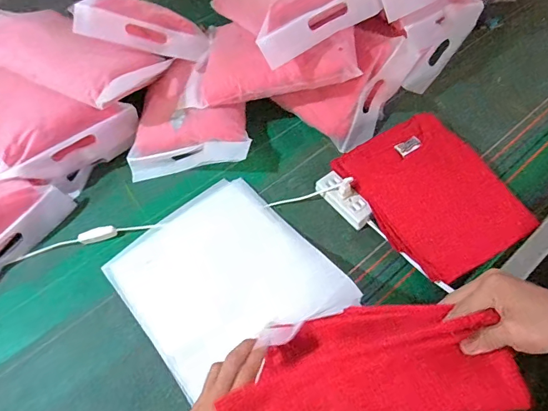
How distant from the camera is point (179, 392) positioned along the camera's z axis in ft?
1.918

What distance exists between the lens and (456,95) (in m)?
0.816

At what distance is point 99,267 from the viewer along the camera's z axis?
0.706m

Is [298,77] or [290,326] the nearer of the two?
[290,326]

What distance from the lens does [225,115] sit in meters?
0.748

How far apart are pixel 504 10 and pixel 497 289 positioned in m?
0.908

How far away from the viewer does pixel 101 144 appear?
79.3cm

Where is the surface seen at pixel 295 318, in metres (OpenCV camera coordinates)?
(0.030, 0.140, 0.525)

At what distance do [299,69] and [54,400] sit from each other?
599 mm

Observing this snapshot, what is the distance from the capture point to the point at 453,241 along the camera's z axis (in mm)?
621

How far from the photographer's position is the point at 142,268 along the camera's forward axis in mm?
687

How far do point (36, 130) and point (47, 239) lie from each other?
0.185 meters

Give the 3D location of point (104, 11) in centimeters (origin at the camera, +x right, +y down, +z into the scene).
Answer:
(-30.3, -35.1, 73.4)

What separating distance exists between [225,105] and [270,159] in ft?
0.427

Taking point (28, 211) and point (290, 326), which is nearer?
point (290, 326)

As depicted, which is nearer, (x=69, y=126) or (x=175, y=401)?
(x=175, y=401)

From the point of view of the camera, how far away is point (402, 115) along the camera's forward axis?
0.820 meters

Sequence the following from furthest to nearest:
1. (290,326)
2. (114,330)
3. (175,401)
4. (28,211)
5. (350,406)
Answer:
(28,211), (114,330), (175,401), (290,326), (350,406)

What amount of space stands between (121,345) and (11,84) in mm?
485

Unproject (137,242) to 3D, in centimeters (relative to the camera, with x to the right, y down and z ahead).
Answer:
(-22.5, 5.8, 71.6)

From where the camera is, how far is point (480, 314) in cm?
37.6

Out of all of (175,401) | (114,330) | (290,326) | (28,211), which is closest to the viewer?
(290,326)

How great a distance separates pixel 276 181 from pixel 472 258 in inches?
14.05
